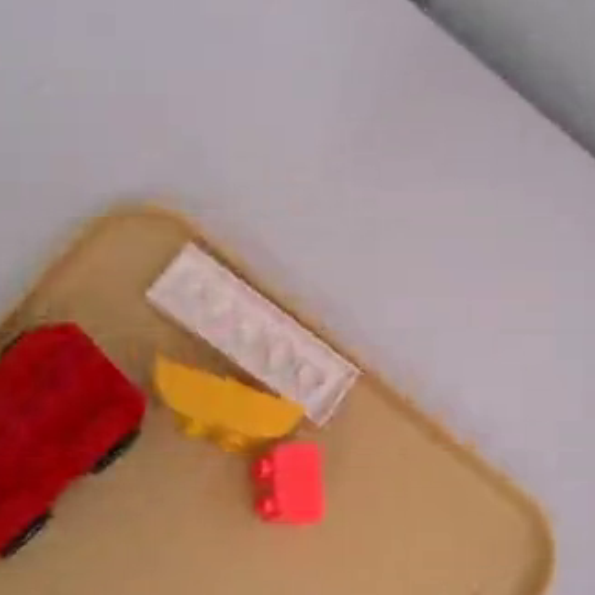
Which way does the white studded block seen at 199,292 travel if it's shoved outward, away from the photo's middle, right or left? left
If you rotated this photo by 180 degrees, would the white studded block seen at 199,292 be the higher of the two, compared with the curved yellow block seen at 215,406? no
